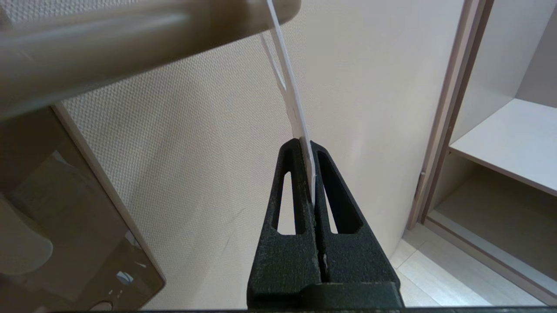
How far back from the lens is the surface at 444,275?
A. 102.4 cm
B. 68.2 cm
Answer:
A.
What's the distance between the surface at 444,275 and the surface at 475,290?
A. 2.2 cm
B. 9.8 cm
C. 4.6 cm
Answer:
B.
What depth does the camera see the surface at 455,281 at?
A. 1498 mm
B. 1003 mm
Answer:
B.
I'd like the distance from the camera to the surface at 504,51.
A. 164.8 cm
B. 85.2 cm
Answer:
B.
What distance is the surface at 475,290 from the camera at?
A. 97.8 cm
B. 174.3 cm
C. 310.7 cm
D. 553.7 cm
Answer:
A.
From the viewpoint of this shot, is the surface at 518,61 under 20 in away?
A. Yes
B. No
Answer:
B.
